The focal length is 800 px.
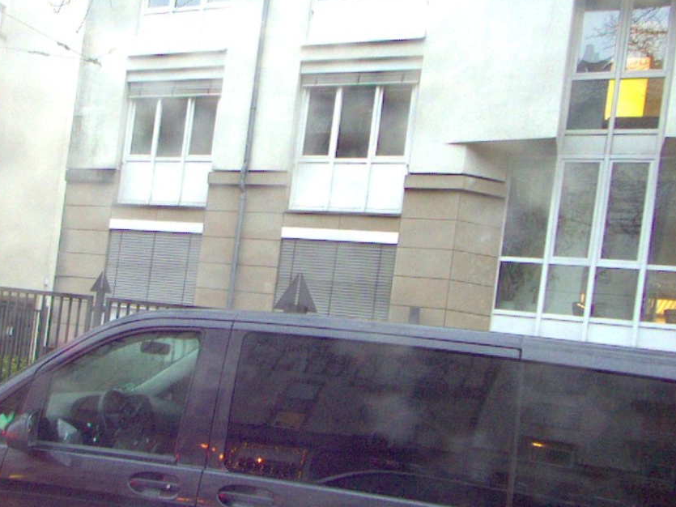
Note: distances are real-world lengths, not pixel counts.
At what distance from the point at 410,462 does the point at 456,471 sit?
0.17 metres

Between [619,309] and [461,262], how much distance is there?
3833mm

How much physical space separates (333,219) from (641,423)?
12050mm

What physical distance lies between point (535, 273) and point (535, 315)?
2.55 feet

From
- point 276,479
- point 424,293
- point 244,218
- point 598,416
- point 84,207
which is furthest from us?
point 84,207

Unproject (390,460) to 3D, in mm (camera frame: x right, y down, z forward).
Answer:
(198, 760, 3084)

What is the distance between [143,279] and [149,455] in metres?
12.9

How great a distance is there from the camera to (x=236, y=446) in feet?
10.4

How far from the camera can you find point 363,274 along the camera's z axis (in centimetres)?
1459

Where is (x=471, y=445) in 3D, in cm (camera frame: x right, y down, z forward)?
(48, 68, 301)

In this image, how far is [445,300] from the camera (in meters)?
14.1

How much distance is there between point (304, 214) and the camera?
49.2 feet

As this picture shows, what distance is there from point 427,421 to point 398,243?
37.6ft

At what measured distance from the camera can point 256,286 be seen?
15.0m

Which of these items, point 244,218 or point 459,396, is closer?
point 459,396

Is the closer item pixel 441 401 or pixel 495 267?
pixel 441 401

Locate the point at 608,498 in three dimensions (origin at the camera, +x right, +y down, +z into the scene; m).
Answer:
(0.89, 0.80, 2.83)

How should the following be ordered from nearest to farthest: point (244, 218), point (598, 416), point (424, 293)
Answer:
1. point (598, 416)
2. point (424, 293)
3. point (244, 218)

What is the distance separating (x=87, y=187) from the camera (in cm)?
1640

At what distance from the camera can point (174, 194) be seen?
52.6 feet

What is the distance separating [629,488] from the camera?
279 cm

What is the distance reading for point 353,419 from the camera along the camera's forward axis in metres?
3.14

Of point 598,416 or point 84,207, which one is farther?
point 84,207
